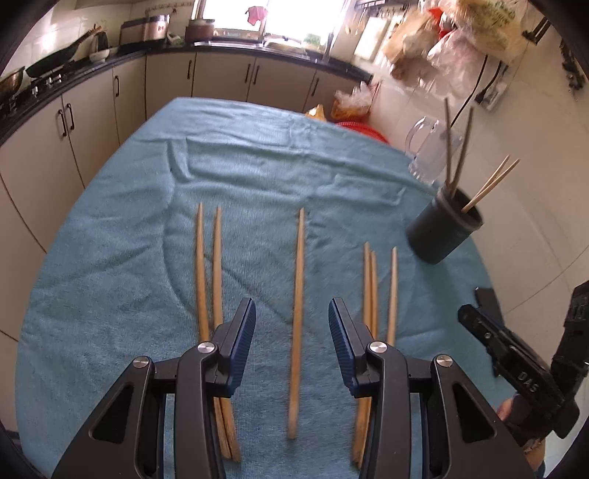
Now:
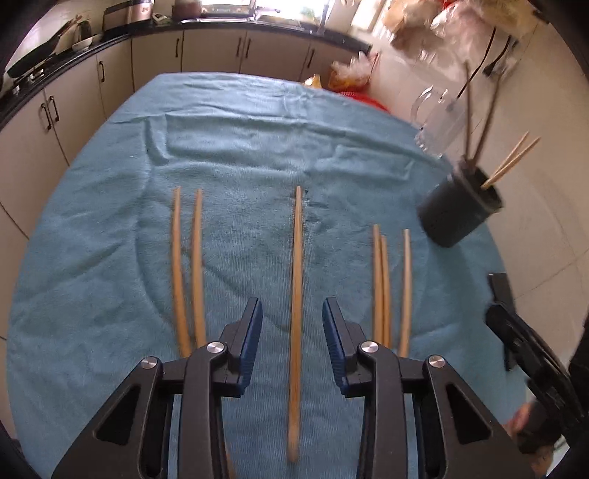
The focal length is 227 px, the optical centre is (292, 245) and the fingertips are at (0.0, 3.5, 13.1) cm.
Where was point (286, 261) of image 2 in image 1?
[290, 269]
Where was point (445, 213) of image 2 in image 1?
[430, 233]
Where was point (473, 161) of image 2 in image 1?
[453, 186]
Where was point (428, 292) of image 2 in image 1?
[414, 302]
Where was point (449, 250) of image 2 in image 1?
[435, 266]
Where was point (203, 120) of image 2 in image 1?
[219, 146]
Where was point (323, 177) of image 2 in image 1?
[323, 202]
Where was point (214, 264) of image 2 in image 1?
[230, 268]
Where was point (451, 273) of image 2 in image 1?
[437, 287]
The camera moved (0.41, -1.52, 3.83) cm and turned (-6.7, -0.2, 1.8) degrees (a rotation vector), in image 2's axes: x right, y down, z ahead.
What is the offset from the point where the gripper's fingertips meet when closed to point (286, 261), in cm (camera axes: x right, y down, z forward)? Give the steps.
Same point in image 1: (290, 269)
Lens distortion: small
With the camera's turn undone = (290, 269) rotated by (6.7, 0.2, -1.8) degrees = (291, 242)
Shift in y = 242 - 261 = -19 px
Pixels from centre = 242 - 245 = -3 px
Depth = (focal length · move down - pixels from centre · move ahead) / shift = (227 · (-1.52) - (-3) · 3.83) / (-19) = (-345.04 - (-11.49)) / (-19) = -333.55 / (-19) = 17.6 cm
Right of the camera = (x - centre x) · depth / focal length = (286 - 292) · 17.6 / 227 = -0.5 cm
Down from the camera = (y - centre y) · depth / focal length = (261 - 245) · 17.6 / 227 = 1.2 cm
Offset = (right, down, depth) - fingertips = (-0.5, 1.2, 17.6) - (0.0, 3.5, 13.1) = (-0.5, -2.3, 4.5) cm
If I closed now, would that point be between the fingertips? no
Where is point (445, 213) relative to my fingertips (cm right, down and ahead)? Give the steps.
Same point in image 1: (430, 233)
Lens distortion: too large to triangulate
Estimated depth ≈ 22.2 cm
Right of the camera ≈ 18.1 cm
Down from the camera ≈ -3.7 cm
Offset = (right, down, depth) - fingertips = (18.1, -3.7, 22.2) - (0.0, 3.5, 13.1) = (18.1, -7.2, 9.1) cm
If I closed now, would that point be between the fingertips? no
